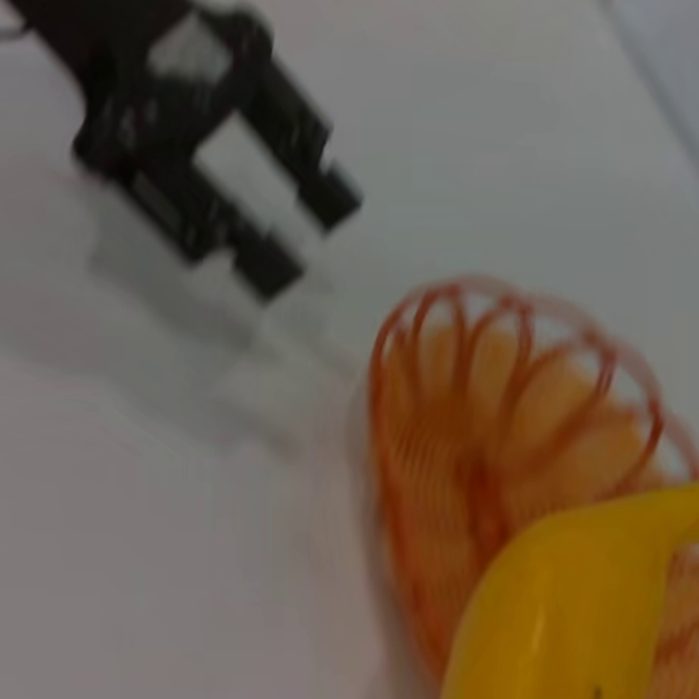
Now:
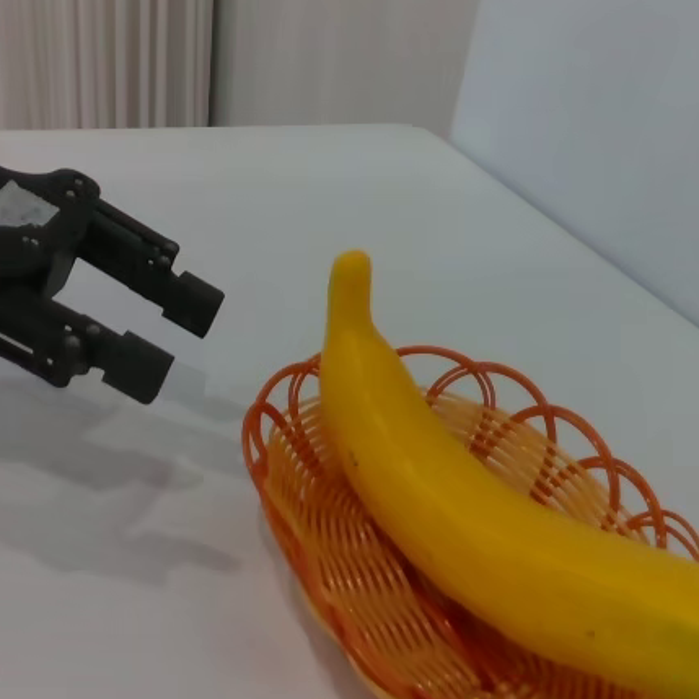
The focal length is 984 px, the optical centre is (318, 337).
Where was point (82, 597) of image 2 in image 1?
[165, 458]
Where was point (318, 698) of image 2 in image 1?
[360, 626]
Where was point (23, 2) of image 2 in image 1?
out of view
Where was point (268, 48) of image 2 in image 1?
out of view
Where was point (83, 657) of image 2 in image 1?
[158, 524]
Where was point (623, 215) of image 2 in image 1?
out of view
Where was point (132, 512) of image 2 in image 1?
[223, 378]
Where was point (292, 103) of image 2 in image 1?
out of view
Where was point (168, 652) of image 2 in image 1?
[235, 540]
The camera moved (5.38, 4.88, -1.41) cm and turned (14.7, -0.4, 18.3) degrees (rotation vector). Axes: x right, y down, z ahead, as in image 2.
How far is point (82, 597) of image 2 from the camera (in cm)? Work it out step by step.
In image 1: (165, 458)
Lens distortion: small
Corrected for the turn = (165, 458) rotated by (-14.7, 0.4, -18.3) degrees = (252, 770)
Parallax in y = 770 - 597 = 173 px
Pixels from centre = 770 - 337 = 433 px
Depth = (focal length * move down - pixels from centre * move ahead) / parallax = (984 * 4.88 - 433 * (-1.41)) / 173 = (4801.92 - (-610.53)) / 173 = 5412.45 / 173 = 31.3 cm
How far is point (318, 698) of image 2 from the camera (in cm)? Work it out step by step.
In image 1: (360, 626)
Lens distortion: small
Corrected for the turn = (360, 626) rotated by (-14.7, 0.4, -18.3) degrees = (514, 891)
Parallax in x = 514 - 318 = 196 px
Pixels from centre = 514 - 318 = 196 px
Depth = (focal length * move right - pixels from centre * move ahead) / parallax = (984 * 5.38 - 196 * (-1.41)) / 196 = (5293.92 - (-276.36)) / 196 = 5570.28 / 196 = 28.4 cm
